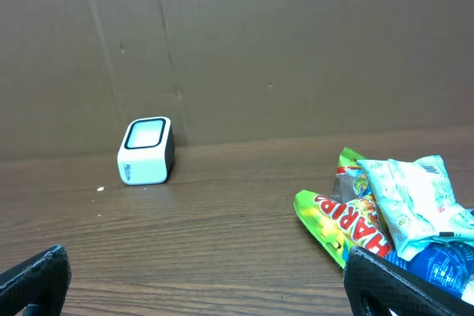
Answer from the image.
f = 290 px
How far should you strafe to line up with the packet seen at (x=425, y=218), in cm? Answer in a sentence.

The lateral move that lines the hand up with the packet seen at (x=425, y=218) is 18.8 cm right.

What is the remaining forward travel for the fingers to reach the packet seen at (x=425, y=218), in cm? Answer in a sentence.

Measured along the approach axis, the fingertips are short of the packet seen at (x=425, y=218) by 12.8 cm.

